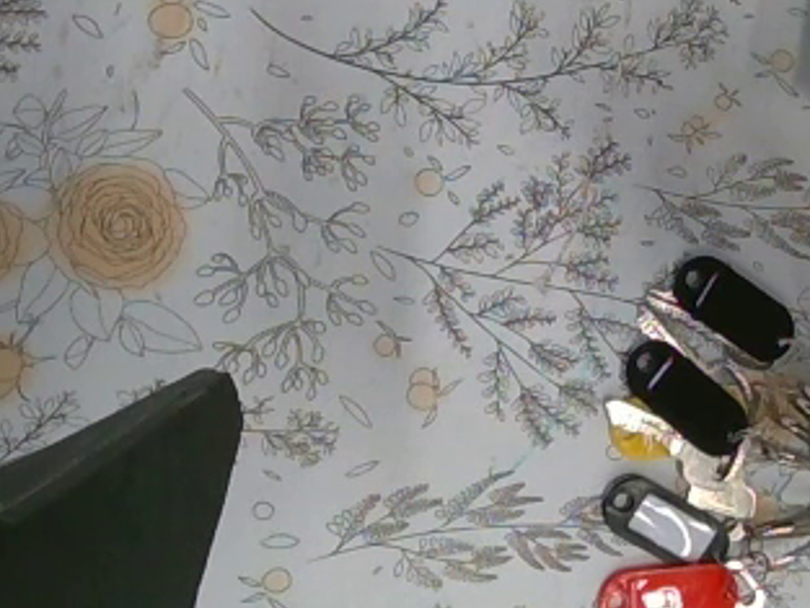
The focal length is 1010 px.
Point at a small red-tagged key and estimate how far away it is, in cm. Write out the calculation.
Position in the image: (656, 596)
Edges: (598, 606), (737, 590)
Apparent size = sqrt((737 - 598)^2 + (606 - 590)^2) = 140 px
True size ≈ 4.9 cm
Depth = focal length * true size / apparent size = 1010 * 4.9 / 140 = 35.4 cm
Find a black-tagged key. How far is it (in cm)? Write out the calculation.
Position in the image: (707, 285)
Edges: (678, 268), (788, 346)
Apparent size = sqrt((788 - 678)^2 + (346 - 268)^2) = 135 px
True size ≈ 4.9 cm
Depth = focal length * true size / apparent size = 1010 * 4.9 / 135 = 36.7 cm
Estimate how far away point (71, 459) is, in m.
0.103
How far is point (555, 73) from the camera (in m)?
0.340
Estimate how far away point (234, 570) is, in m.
0.313
